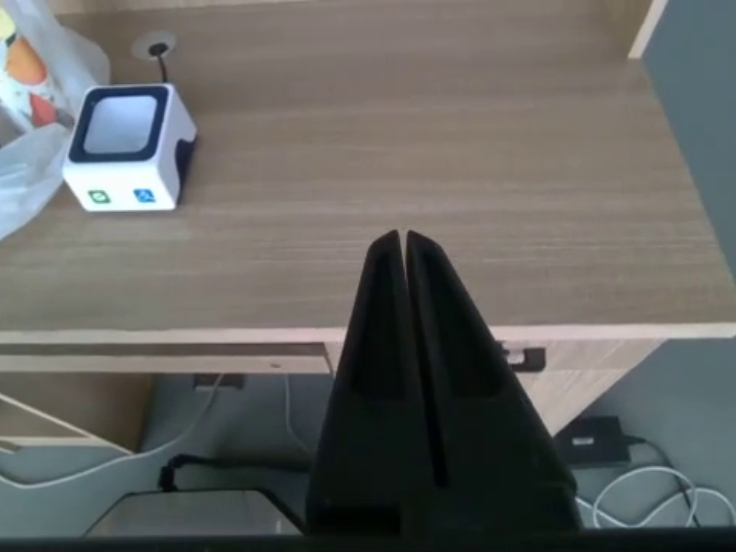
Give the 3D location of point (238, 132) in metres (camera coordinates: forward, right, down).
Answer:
(0.556, -0.145, -0.160)

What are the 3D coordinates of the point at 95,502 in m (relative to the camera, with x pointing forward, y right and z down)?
(1.014, -0.560, 0.466)

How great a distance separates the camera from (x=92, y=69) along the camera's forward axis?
59.7cm

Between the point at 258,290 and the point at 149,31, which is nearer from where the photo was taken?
the point at 258,290

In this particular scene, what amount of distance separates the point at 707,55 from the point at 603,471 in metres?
1.54

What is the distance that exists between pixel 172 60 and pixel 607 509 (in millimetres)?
1134

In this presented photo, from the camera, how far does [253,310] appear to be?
1.430 feet

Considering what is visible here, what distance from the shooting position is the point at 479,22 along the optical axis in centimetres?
64.6

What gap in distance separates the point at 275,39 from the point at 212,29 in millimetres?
91

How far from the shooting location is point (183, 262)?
465 mm

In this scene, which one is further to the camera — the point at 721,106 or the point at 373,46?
the point at 721,106

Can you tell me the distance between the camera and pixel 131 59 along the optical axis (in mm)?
638

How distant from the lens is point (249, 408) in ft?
3.62

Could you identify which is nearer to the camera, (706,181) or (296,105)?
(296,105)

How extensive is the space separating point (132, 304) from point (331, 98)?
1.040 feet

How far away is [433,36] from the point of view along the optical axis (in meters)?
0.63

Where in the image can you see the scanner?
(124,144)

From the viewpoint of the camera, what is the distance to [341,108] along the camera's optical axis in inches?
22.41
